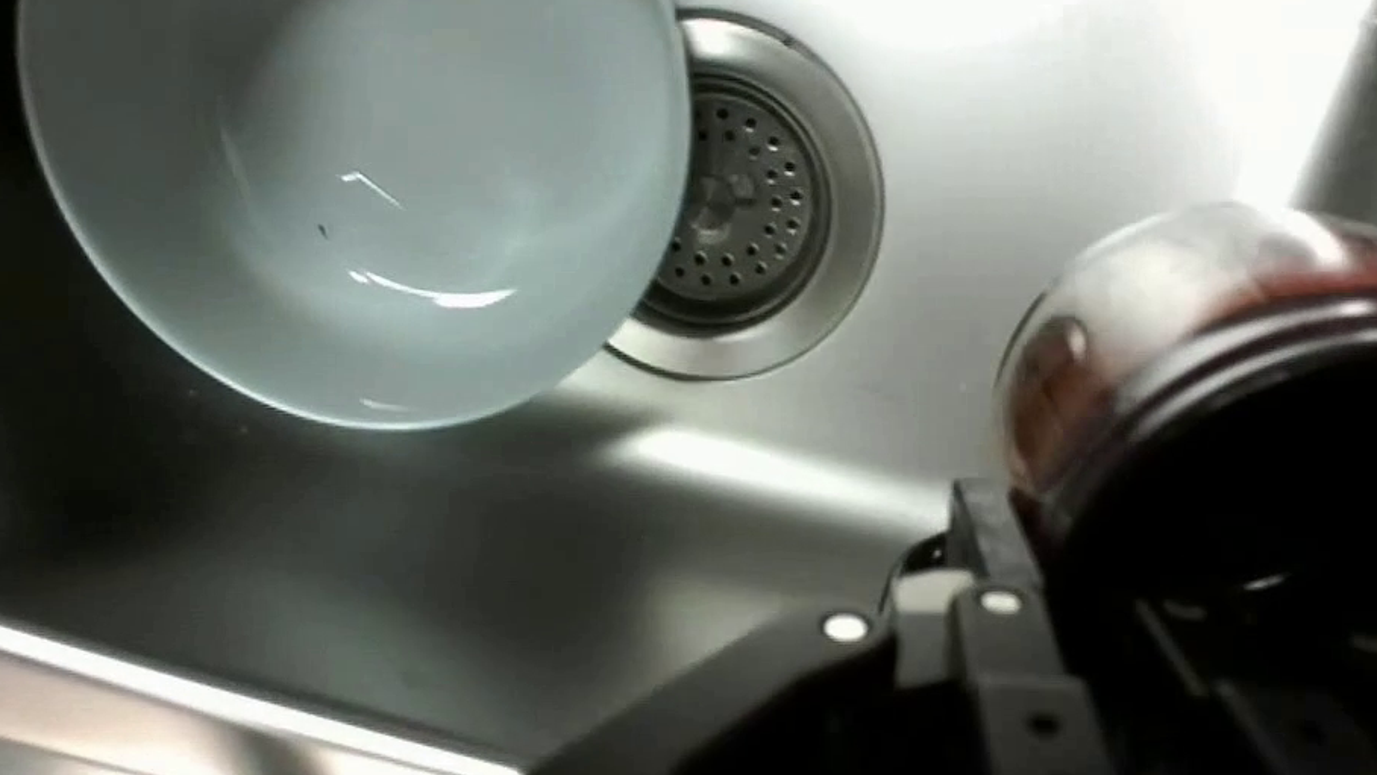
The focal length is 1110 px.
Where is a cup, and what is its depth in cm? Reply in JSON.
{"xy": [1189, 285], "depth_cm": 15.5}
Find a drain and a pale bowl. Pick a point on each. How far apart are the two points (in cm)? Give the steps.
Drain: at (745, 213), depth ≈ 37.0 cm
Pale bowl: at (404, 213), depth ≈ 37.2 cm
Gap in the image plane ≈ 11.4 cm
Depth gap = 37.2 − 37.0 = 0.2 cm
Total distance = √(gap in the image plane² + depth gap²) = √(11.4² + 0.2²) = 11.4 cm
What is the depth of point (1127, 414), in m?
0.14
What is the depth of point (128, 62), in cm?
33.0
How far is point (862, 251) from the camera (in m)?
0.37
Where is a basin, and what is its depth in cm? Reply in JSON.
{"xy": [886, 414], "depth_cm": 38.5}
